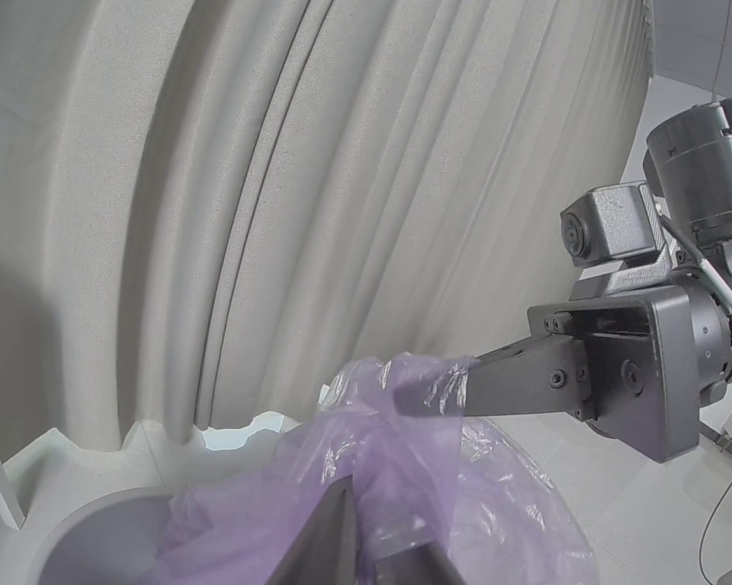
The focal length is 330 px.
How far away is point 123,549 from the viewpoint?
236 mm

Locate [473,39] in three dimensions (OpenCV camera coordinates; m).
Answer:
(0.252, -0.594, 0.649)

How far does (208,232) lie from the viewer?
439mm

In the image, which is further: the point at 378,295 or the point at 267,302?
the point at 378,295

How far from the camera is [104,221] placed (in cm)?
34.9

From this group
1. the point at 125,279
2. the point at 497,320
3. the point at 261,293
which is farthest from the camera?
the point at 497,320

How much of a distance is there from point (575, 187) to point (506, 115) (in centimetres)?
92.8

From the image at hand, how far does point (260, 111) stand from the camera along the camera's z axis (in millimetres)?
410

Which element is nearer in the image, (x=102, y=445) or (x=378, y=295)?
(x=102, y=445)

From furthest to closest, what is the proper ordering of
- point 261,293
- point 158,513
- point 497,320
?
1. point 497,320
2. point 261,293
3. point 158,513

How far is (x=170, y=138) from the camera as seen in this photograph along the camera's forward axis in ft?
1.314

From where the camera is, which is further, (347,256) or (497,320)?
(497,320)

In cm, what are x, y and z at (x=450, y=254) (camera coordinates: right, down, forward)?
(24.0, -10.8, 93.0)

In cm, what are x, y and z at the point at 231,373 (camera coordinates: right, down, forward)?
(-25.2, 15.0, 58.0)

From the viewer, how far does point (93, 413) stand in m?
0.420

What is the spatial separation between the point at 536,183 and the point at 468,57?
24.38 inches

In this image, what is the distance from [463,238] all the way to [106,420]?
3.112 feet

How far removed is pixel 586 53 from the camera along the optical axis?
39.33 inches

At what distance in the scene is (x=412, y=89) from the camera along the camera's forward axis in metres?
0.544

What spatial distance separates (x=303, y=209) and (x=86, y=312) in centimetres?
36.8

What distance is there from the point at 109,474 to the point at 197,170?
1.759 ft

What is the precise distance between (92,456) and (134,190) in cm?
48.2

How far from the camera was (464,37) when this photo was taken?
640 mm
